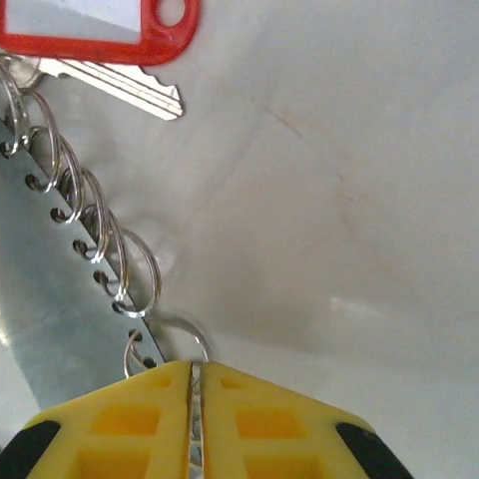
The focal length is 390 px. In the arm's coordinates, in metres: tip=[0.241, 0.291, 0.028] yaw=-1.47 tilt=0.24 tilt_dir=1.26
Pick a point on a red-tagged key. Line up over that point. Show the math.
Red-tagged key: at (89, 24)
Spot straight below the gripper: (208, 342)
Gap right in the image ≈ -0.026 m
Gap up in the image ≈ 0.078 m
Image right, in the arm's axes = (cos(yaw), sin(yaw)) = (cos(-1.47), sin(-1.47)) = (0.101, -0.995)
Image up, in the arm's axes = (-sin(yaw), cos(yaw)) = (0.995, 0.101)
Move = gap right · image right + gap up · image up = -0.026 · (0.101, -0.995) + 0.078 · (0.995, 0.101) = (0.075, 0.034) m
Target = tip + move = (0.241, 0.291) + (0.075, 0.034) = (0.316, 0.325) m
Length of the move = √(0.075² + 0.034²) = 0.082 m
Lined up before moving (within 0.02 m)? 0.082 ≥ 0.02, so no
